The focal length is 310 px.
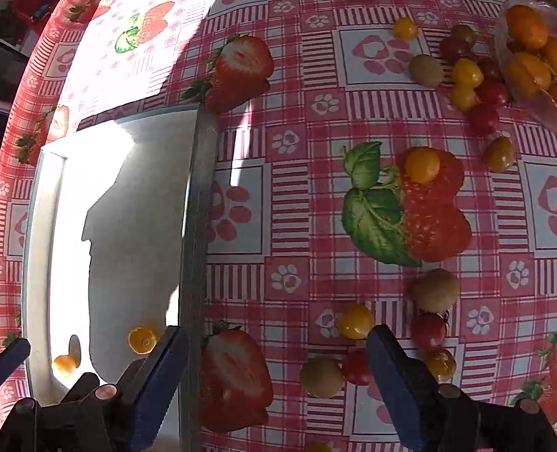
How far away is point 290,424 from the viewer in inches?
6.91

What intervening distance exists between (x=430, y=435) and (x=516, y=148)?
202 millimetres

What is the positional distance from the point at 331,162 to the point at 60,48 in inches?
16.79

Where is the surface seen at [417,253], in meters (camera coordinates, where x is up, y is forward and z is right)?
(-0.015, 0.174, 0.086)

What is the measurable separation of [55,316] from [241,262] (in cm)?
22.1

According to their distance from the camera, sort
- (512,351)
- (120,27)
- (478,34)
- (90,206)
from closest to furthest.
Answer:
(512,351) < (478,34) < (90,206) < (120,27)

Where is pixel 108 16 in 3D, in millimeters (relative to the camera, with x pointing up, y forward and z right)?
(318, 320, -246)

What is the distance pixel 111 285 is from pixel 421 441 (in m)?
0.246

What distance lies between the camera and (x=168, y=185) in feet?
0.740

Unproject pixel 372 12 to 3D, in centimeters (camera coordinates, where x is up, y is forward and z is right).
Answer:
(18.9, 21.0, 8.1)

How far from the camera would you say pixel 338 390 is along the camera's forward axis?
0.524 feet

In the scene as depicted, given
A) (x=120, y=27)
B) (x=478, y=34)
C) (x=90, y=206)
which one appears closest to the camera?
(x=478, y=34)

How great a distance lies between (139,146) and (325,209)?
169 mm

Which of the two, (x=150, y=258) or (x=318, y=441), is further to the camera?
(x=150, y=258)

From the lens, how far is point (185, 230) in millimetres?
179

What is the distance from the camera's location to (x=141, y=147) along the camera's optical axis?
0.788 ft

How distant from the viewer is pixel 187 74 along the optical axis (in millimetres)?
247

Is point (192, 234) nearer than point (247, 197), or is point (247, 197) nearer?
point (192, 234)

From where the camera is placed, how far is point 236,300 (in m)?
0.200

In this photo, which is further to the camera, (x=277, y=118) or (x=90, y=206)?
(x=90, y=206)

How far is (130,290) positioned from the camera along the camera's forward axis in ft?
0.724

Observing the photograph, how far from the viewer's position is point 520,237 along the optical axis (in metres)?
0.155

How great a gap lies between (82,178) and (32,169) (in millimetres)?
109
